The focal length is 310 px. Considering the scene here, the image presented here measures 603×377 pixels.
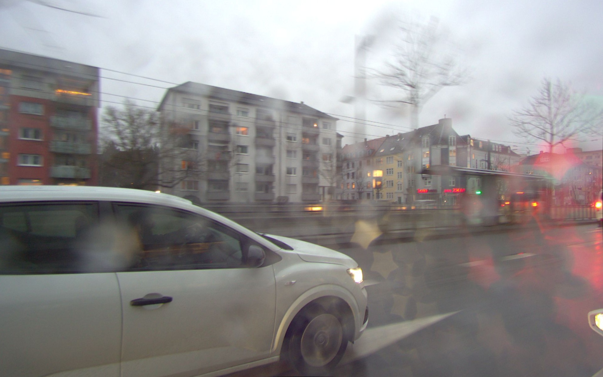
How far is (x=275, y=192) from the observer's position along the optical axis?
158ft

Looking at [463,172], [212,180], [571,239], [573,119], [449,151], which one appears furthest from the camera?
[449,151]

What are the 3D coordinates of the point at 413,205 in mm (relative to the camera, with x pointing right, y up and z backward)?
(4462, -578, -12626)

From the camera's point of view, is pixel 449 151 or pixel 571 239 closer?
pixel 571 239

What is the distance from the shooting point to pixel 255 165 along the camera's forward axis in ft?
157

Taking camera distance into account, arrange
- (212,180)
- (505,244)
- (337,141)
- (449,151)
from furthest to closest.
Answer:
(449,151) > (337,141) > (212,180) > (505,244)

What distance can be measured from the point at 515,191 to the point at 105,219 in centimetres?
1951

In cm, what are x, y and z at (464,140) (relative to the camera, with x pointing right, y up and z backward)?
(3668, 1110, -7069)

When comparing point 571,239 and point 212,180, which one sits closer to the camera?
point 571,239

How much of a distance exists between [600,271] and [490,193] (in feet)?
29.4

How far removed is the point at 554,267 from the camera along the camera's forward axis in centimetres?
652

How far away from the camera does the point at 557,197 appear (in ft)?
66.8

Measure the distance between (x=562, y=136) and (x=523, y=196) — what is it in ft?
19.5

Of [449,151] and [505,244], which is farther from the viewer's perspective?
[449,151]

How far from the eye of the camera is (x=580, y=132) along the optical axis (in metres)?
18.4

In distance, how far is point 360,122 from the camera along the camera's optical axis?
10477mm

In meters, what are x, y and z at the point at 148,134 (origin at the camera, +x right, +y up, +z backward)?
(-18.04, 6.32, -35.95)

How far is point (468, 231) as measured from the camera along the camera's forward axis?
12.2 metres

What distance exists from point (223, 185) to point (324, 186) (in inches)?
906

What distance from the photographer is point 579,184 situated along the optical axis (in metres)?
26.7

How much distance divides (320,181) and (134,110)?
29.4 meters

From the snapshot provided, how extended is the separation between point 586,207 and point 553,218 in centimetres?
233

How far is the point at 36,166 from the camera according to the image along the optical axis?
32.8m
